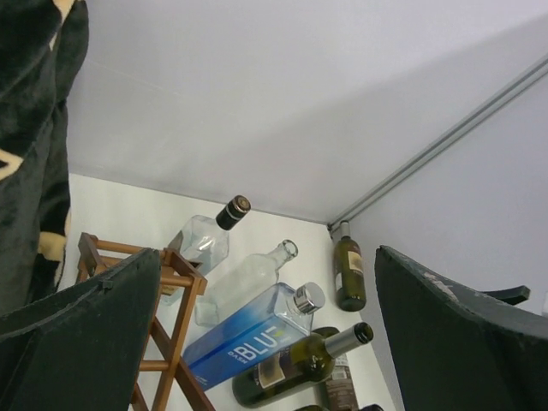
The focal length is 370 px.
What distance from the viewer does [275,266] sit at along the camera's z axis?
57.4cm

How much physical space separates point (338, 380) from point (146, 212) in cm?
50.7

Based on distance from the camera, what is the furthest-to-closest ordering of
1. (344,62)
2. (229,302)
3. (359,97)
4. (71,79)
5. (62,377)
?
(359,97)
(344,62)
(229,302)
(71,79)
(62,377)

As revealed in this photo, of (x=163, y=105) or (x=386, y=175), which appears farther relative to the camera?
(x=386, y=175)

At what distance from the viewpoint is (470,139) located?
91.5cm

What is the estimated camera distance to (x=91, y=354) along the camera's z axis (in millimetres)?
90

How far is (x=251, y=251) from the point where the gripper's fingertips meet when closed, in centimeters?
73.6

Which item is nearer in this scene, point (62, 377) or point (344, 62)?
point (62, 377)

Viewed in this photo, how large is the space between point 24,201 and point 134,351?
0.34 metres

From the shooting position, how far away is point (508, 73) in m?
0.82

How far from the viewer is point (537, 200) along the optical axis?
789 mm

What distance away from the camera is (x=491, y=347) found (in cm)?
7.0

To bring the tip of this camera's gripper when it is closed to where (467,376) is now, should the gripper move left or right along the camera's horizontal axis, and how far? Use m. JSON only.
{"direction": "right", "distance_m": 0.045}

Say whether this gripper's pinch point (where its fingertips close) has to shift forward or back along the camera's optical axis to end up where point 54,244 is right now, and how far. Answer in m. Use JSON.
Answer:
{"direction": "forward", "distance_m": 0.301}

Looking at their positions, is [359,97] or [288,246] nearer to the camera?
[288,246]

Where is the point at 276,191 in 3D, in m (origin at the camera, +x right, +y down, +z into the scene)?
(0.007, -0.036, 0.959)

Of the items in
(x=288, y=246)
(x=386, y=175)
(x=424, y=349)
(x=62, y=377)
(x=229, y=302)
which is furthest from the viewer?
(x=386, y=175)

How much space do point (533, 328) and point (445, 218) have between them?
0.94 meters

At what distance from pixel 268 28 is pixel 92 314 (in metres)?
0.59

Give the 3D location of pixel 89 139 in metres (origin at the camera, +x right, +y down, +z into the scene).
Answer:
(-0.335, -0.120, 0.665)

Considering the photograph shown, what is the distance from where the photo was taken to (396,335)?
123 millimetres

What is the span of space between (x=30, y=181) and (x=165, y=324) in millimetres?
354

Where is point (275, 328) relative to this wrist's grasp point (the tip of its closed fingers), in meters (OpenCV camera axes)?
(0.005, 0.133, 0.308)

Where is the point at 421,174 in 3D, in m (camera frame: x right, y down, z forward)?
(0.396, -0.084, 0.998)

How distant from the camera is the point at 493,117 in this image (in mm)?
882

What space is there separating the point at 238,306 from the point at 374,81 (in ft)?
1.67

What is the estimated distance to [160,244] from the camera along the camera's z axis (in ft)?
2.40
